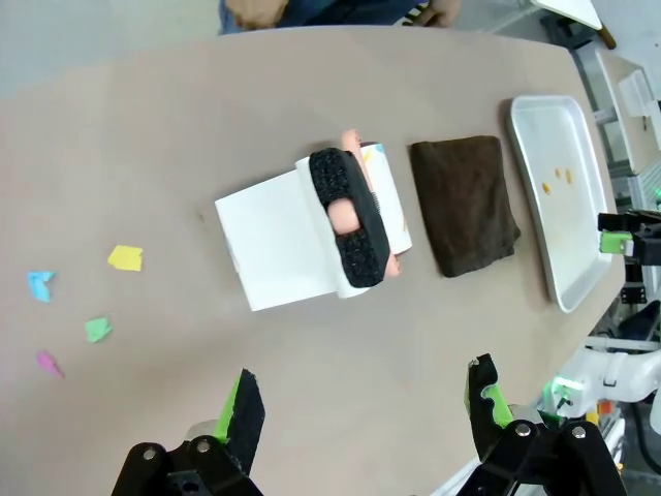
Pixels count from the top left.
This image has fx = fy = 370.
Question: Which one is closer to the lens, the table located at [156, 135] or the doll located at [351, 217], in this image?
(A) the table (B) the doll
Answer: (B) the doll

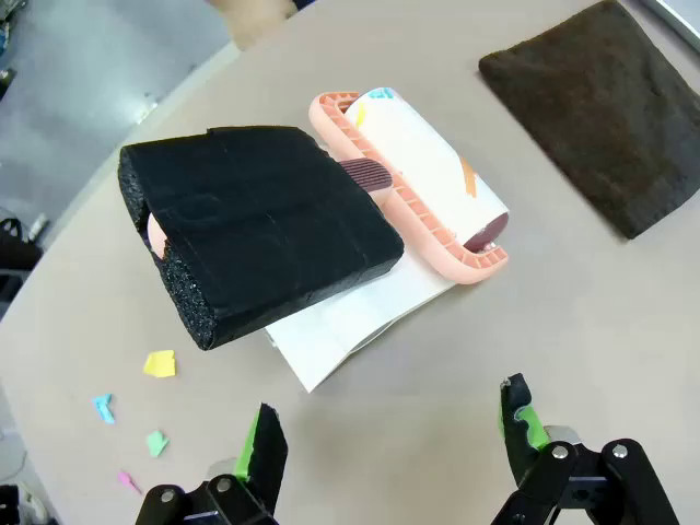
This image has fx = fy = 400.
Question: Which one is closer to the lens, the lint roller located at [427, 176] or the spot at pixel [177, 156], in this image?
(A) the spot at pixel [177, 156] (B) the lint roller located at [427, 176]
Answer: (A) the spot at pixel [177, 156]

